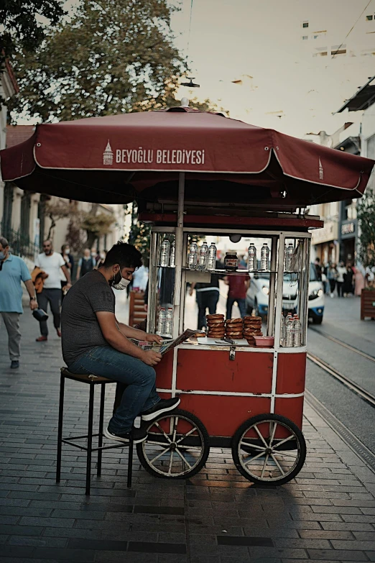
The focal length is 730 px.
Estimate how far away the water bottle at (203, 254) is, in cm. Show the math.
Edges: (204, 241), (202, 270)
True size ~ 24.1 cm
Apparent size = sqrt((204 - 202)**2 + (270 - 241)**2) = 29 px
Distance from the camera = focal length * true size / apparent size = 730 * 24.1 / 29 = 606.7 cm
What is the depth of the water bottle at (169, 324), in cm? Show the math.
Edges: (169, 307), (167, 337)
True size ~ 25.1 cm
Apparent size = sqrt((169 - 167)**2 + (337 - 307)**2) = 30 px
Distance from the camera = focal length * true size / apparent size = 730 * 25.1 / 30 = 610.8 cm
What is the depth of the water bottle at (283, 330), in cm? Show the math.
Edges: (284, 315), (283, 346)
True size ~ 25.6 cm
Apparent size = sqrt((284 - 283)**2 + (346 - 315)**2) = 31 px
Distance from the camera = focal length * true size / apparent size = 730 * 25.6 / 31 = 602.8 cm
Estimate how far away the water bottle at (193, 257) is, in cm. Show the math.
Edges: (193, 241), (191, 269)
True size ~ 23.4 cm
Apparent size = sqrt((193 - 191)**2 + (269 - 241)**2) = 28 px
Distance from the camera = focal length * true size / apparent size = 730 * 23.4 / 28 = 610.1 cm
